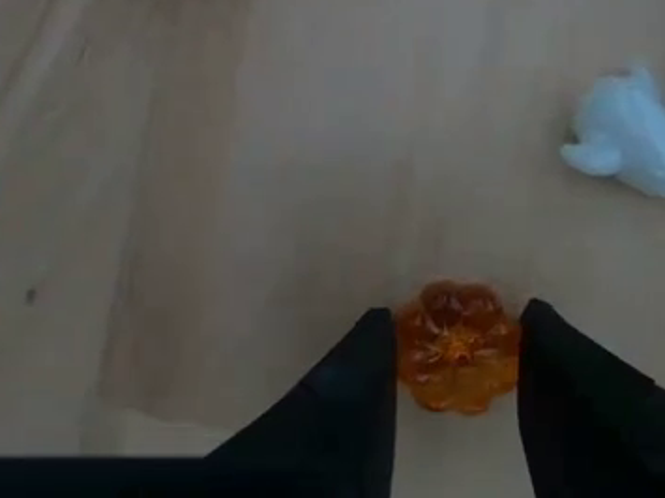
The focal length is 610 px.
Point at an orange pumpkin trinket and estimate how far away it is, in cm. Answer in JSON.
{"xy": [458, 349], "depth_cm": 9.8}
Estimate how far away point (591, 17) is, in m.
0.112
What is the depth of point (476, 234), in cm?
11.3
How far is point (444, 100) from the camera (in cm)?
11.2
